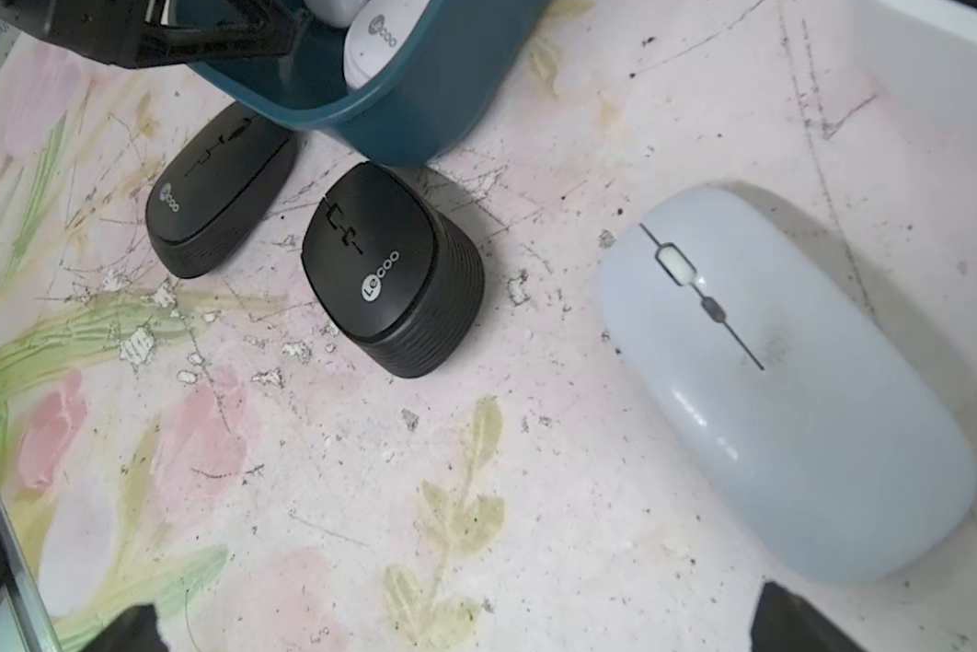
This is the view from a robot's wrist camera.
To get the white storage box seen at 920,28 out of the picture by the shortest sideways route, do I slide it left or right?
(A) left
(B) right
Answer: B
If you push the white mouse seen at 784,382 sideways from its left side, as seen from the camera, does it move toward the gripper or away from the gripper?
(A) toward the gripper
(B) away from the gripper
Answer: B
